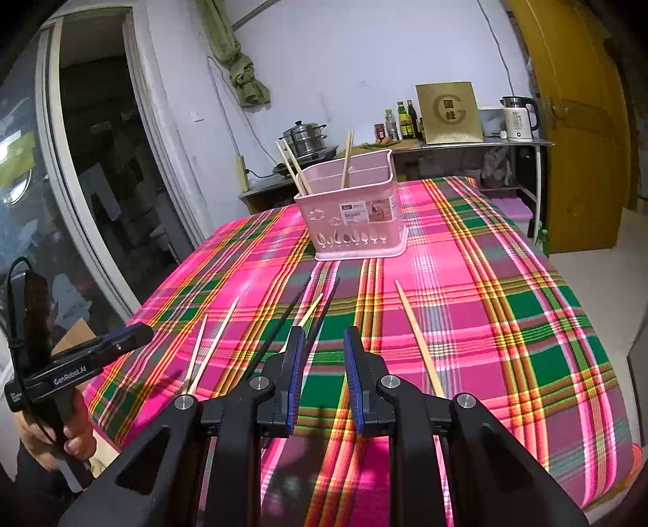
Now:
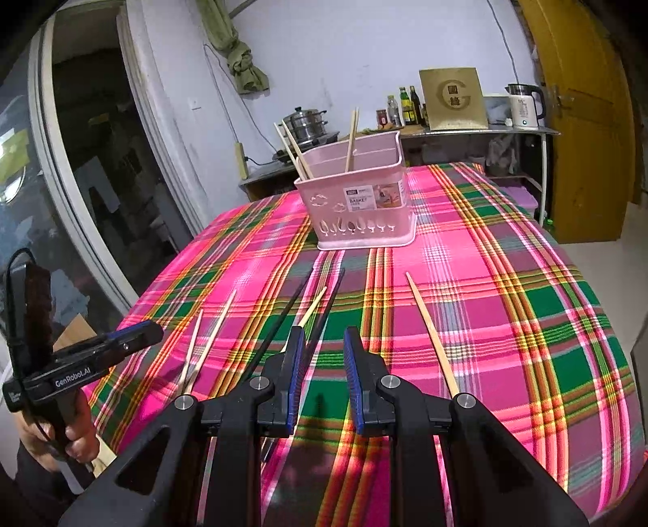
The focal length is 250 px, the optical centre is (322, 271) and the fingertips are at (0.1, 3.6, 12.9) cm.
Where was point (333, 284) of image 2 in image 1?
[329, 292]
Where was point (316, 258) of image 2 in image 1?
[314, 268]
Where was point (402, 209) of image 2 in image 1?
[393, 223]
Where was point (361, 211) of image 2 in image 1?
[355, 225]
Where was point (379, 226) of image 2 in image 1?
[372, 238]
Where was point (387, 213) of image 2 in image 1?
[379, 226]
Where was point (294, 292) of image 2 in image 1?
[293, 299]
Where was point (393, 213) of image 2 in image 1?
[384, 226]
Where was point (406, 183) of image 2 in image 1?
[397, 198]
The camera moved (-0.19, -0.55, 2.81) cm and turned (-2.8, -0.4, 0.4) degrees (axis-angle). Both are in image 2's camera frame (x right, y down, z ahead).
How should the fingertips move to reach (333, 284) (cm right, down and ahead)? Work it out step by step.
Match in image 1: (329, 292)
Lens distortion: small
Without the rotation = (329, 292) rotated by (2.8, 0.4, -0.4) degrees = (331, 280)
Shift in y = 280 - 284 = -4 px, too small to triangulate
Estimated depth ≈ 29.5 cm
Right of the camera = (x - centre x) · depth / focal length = (333 - 322) · 29.5 / 250 = 1.3 cm
Down from the camera = (y - centre y) · depth / focal length = (284 - 271) · 29.5 / 250 = 1.5 cm
Offset = (right, down, depth) - fingertips = (1.3, 1.5, 29.5) - (0.1, 3.6, 12.9) = (1.2, -2.1, 16.6) cm
Would closing now pinch that exact spot? no
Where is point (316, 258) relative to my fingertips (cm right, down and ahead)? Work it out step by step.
Match in image 1: (314, 268)
Lens distortion: small
Without the rotation = (314, 268) rotated by (2.8, 0.4, -0.4) degrees = (316, 256)
Shift in y = 256 - 258 = -2 px, too small to triangulate
Estimated depth ≈ 35.5 cm
Right of the camera = (x - centre x) · depth / focal length = (316 - 322) · 35.5 / 250 = -0.9 cm
Down from the camera = (y - centre y) · depth / focal length = (258 - 271) · 35.5 / 250 = -1.8 cm
Offset = (right, down, depth) - fingertips = (-0.9, -1.8, 35.5) - (0.1, 3.6, 12.9) = (-1.0, -5.4, 22.6) cm
Would closing now pinch that exact spot? no
